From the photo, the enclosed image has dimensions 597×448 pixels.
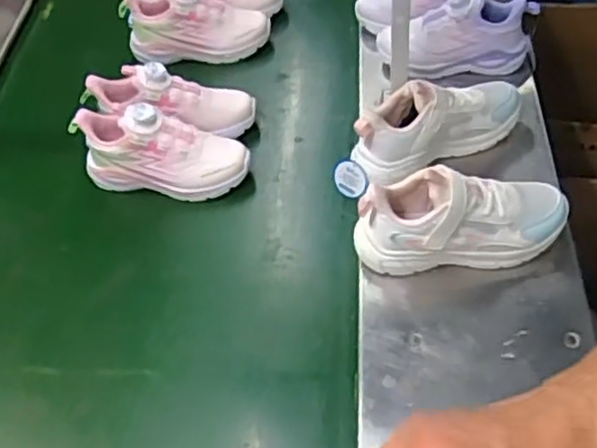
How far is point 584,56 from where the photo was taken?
152.3 centimetres

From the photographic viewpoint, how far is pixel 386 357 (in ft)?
2.351

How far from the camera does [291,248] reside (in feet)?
2.812

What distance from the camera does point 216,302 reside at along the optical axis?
81.0cm

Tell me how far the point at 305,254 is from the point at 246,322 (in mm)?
115

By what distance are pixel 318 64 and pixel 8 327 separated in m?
0.599

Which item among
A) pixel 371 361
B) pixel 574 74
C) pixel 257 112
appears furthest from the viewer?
pixel 574 74

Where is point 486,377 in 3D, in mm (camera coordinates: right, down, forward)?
(189, 153, 696)

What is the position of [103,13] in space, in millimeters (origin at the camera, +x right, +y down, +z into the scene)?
(-344, -371, 1233)

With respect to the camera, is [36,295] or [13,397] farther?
[36,295]

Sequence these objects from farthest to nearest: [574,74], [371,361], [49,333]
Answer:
[574,74], [49,333], [371,361]

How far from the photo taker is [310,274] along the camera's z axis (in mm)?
827

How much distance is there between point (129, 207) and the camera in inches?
36.48

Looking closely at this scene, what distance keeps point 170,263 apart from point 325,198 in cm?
21.2

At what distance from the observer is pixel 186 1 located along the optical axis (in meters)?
1.078

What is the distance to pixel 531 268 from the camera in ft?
2.563

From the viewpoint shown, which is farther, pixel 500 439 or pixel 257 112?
pixel 257 112

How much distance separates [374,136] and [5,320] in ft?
1.607

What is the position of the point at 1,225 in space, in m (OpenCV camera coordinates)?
(-0.403, 0.002, 0.955)

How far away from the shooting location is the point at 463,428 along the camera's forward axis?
325 mm

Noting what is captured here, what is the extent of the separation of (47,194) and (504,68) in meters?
0.669

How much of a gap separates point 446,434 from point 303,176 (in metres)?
0.641

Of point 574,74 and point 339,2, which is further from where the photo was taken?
point 574,74
